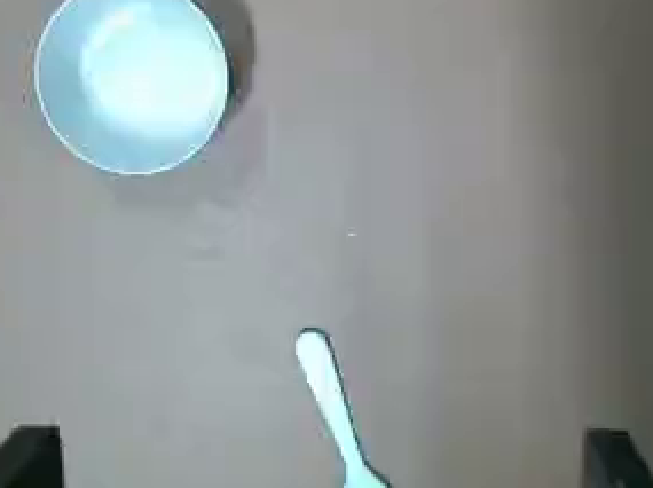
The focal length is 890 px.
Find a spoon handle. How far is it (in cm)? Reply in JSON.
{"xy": [312, 349], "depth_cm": 60.7}
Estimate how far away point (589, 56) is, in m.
0.572
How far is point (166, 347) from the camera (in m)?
0.614
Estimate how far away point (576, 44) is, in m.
0.572
